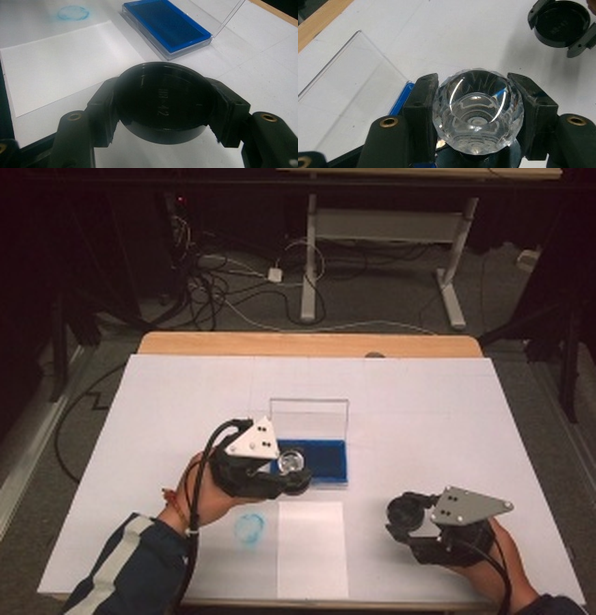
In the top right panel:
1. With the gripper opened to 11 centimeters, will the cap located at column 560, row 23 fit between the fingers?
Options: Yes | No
Yes
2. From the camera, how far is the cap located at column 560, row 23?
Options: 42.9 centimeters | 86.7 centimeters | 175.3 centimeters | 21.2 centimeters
21.2 centimeters
